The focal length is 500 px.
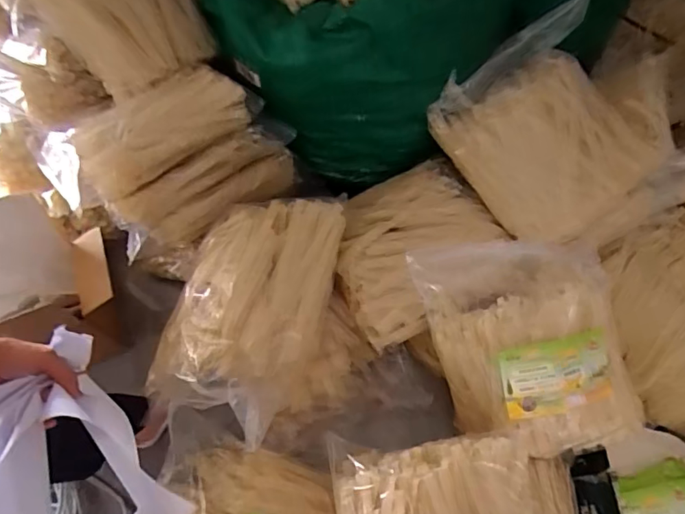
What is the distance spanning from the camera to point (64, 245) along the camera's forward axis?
1.01 meters

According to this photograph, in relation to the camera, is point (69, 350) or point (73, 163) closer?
point (69, 350)

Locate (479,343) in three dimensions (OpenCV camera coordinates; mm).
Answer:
(261, 164, 940)

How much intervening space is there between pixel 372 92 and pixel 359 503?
741 mm

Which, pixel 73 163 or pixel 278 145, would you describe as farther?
pixel 278 145

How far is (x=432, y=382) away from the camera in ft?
3.50

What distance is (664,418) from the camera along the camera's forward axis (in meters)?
0.99

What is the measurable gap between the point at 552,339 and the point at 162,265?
88.8cm

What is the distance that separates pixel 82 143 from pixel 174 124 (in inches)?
7.44

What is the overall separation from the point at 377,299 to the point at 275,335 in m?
0.21

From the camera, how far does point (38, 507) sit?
0.44m

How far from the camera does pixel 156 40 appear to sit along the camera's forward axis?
1052mm

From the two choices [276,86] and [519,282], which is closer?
[519,282]

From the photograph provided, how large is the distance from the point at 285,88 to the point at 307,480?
794 mm

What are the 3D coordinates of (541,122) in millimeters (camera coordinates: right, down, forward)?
(375, -254, 934)

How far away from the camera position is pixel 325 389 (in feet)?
3.41

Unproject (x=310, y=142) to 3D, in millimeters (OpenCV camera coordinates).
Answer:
(-71, -259, 1122)

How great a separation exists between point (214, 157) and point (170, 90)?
0.511 feet

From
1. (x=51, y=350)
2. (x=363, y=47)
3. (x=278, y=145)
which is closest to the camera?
(x=51, y=350)

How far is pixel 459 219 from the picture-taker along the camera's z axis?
1.01 meters

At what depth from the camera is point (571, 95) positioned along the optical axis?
0.96 m

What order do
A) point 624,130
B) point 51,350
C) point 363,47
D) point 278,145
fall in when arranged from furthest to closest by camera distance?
1. point 278,145
2. point 624,130
3. point 363,47
4. point 51,350

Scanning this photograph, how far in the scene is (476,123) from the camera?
975mm
